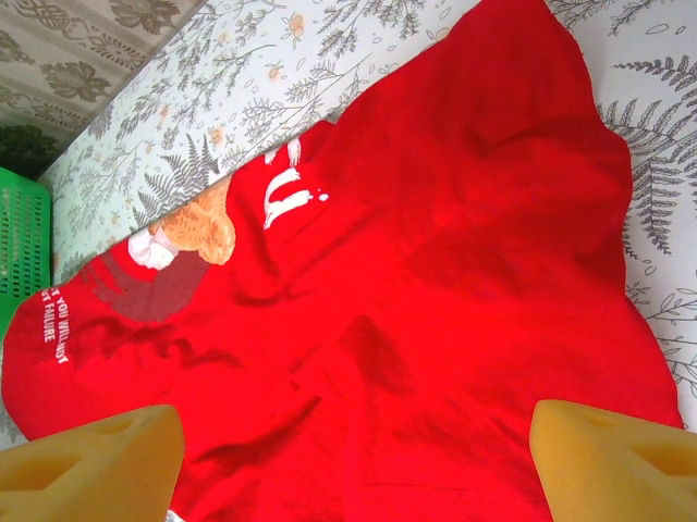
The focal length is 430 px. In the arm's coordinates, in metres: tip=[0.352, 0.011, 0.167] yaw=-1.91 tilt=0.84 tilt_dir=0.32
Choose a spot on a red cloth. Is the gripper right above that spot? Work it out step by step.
Red cloth: pixel (354, 370)
Where the gripper would land: (514, 376)
Offset right in the picture ≈ -0.087 m
Offset up in the picture ≈ 0.002 m
Picture right, in the arm's axes = (cos(yaw), sin(yaw)) = (cos(-1.91), sin(-1.91)) = (-0.333, -0.943)
Picture up, in the arm's axes = (-sin(yaw), cos(yaw)) = (0.943, -0.333)
Move = offset right × picture right + offset up × picture up = -0.087 × (-0.333, -0.943) + 0.002 × (0.943, -0.333) = (0.031, 0.081) m
Target = tip + move = (0.352, 0.011) + (0.031, 0.081) = (0.383, 0.092) m
Distance to move = √(0.031² + 0.081²) = 0.087 m
Lined up (within 0.02 m)? 0.087 ≥ 0.02, so no
